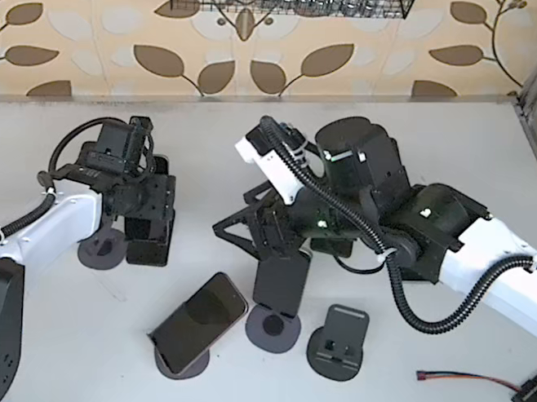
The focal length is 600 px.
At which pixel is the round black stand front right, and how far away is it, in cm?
(335, 348), 84.3 cm
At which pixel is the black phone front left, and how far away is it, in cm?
(183, 336), 85.2 cm
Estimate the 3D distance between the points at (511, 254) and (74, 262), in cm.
69.2
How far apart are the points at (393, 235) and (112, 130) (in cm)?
36.9
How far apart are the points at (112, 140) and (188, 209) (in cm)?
33.1
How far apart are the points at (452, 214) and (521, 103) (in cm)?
83.6
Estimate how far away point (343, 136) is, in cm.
58.3
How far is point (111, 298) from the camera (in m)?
0.96
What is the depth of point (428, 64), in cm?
120.3
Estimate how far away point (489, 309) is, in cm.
52.1
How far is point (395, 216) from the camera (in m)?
0.56
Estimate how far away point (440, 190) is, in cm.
56.5
